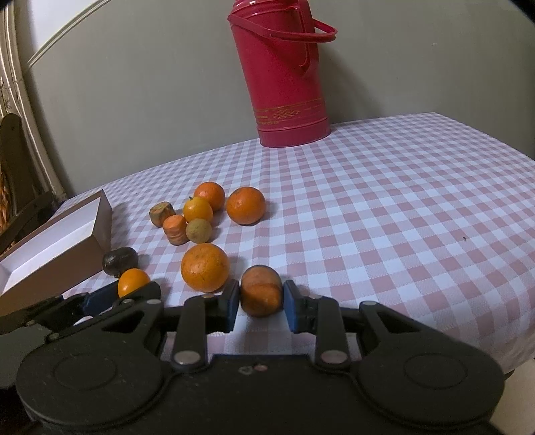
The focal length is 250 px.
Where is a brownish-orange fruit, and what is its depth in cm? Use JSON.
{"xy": [246, 204], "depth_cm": 24.5}
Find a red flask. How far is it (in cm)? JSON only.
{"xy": [276, 36], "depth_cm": 29.7}
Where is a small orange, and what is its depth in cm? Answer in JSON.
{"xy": [132, 280], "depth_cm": 18.7}
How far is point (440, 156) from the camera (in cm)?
28.7
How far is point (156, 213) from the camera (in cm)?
29.7
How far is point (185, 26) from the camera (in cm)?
43.1
